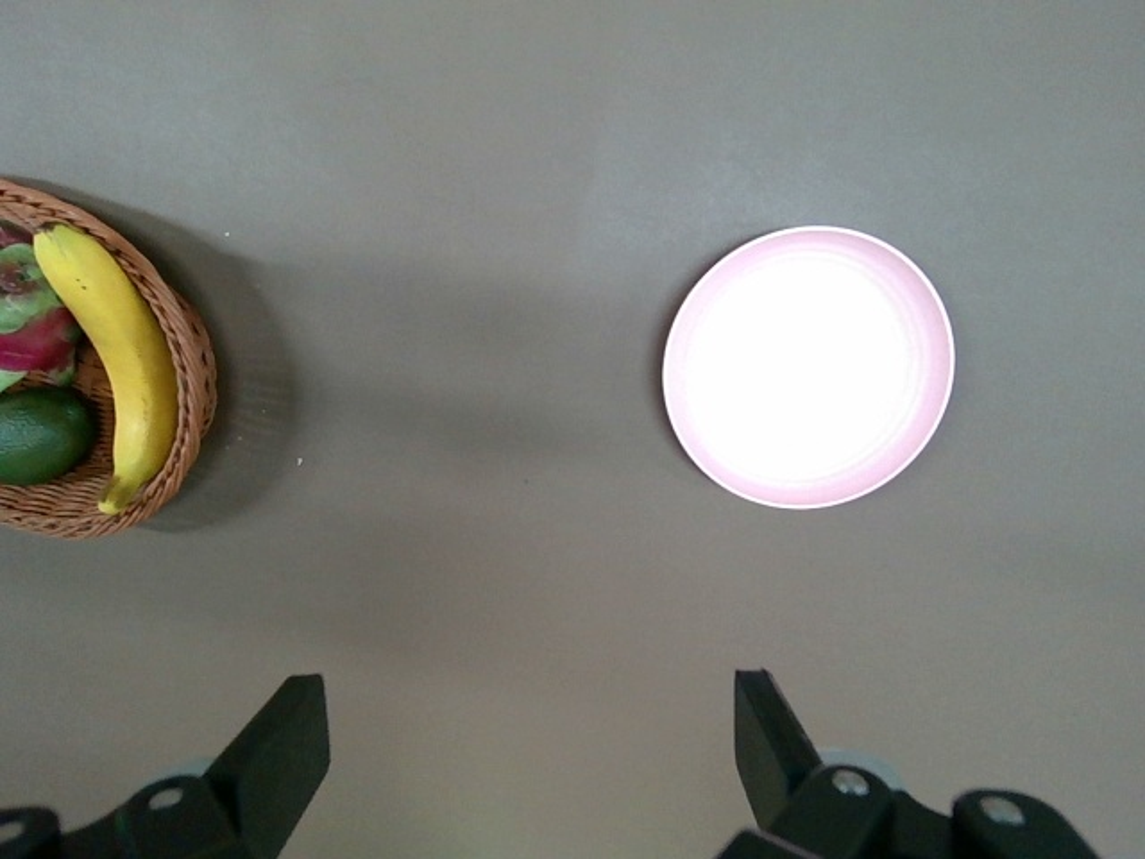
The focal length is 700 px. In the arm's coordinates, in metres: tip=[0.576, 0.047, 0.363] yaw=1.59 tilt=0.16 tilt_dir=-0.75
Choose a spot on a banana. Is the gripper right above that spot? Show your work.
Banana: pixel (84, 276)
Spot straight below the gripper: (609, 401)
Error right in the picture ≈ -0.319 m
Error up in the picture ≈ 0.098 m
Picture right, in the arm's axes = (cos(yaw), sin(yaw)) = (cos(1.59), sin(1.59)) = (-0.019, 1.000)
Picture up, in the arm's axes = (-sin(yaw), cos(yaw)) = (-1.000, -0.019)
Move = error right · picture right + error up · picture up = -0.319 · (-0.019, 1.000) + 0.098 · (-1.000, -0.019) = (-0.092, -0.321) m
New position = tip + move = (0.576, 0.047) + (-0.092, -0.321) = (0.484, -0.274) m
Distance to move = √((-0.092)² + (-0.321)²) = 0.334 m
Lined up (within 0.02 m)? 0.334 ≥ 0.02, so no
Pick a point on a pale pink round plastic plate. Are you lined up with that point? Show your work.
Pale pink round plastic plate: pixel (809, 357)
Spot straight below the gripper: (609, 401)
Error right in the picture ≈ 0.142 m
Error up in the picture ≈ 0.034 m
Picture right, in the arm's axes = (cos(yaw), sin(yaw)) = (cos(1.59), sin(1.59)) = (-0.019, 1.000)
Picture up, in the arm's axes = (-sin(yaw), cos(yaw)) = (-1.000, -0.019)
Move = error right · picture right + error up · picture up = 0.142 · (-0.019, 1.000) + 0.034 · (-1.000, -0.019) = (-0.037, 0.141) m
New position = tip + move = (0.576, 0.047) + (-0.037, 0.141) = (0.539, 0.188) m
Distance to move = √((-0.037)² + 0.141²) = 0.146 m
Lined up (within 0.02 m)? 0.146 ≥ 0.02, so no
